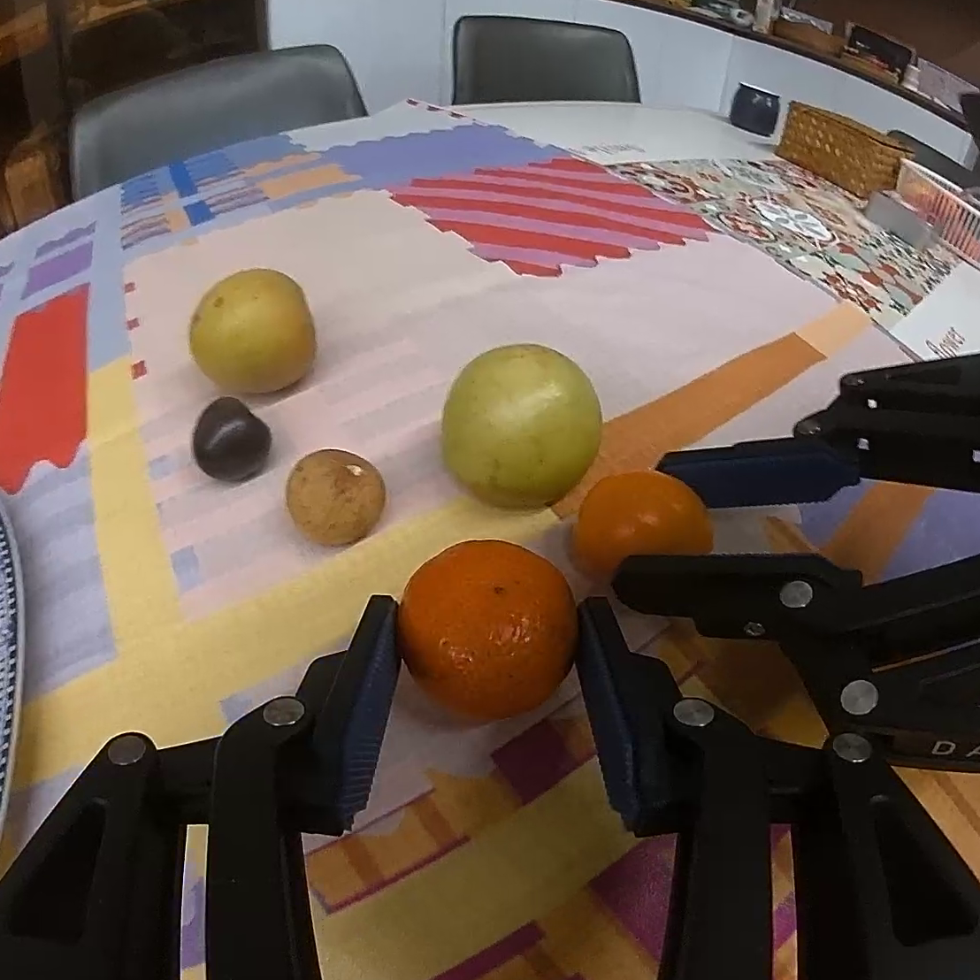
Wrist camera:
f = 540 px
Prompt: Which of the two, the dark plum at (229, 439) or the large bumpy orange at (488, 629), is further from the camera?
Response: the dark plum

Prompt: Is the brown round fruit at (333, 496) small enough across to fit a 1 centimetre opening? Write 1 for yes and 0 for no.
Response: 0

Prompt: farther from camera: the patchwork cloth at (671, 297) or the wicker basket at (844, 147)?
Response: the wicker basket

